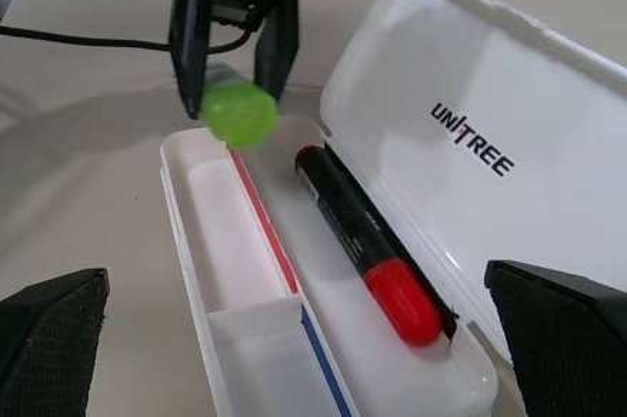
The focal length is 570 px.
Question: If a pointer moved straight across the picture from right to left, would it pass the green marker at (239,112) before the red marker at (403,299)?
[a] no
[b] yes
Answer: [a]

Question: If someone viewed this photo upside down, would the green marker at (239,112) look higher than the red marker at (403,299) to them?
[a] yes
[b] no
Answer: [b]

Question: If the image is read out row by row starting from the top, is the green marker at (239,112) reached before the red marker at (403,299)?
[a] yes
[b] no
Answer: [a]

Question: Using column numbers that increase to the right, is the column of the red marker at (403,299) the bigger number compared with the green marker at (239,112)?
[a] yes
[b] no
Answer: [a]

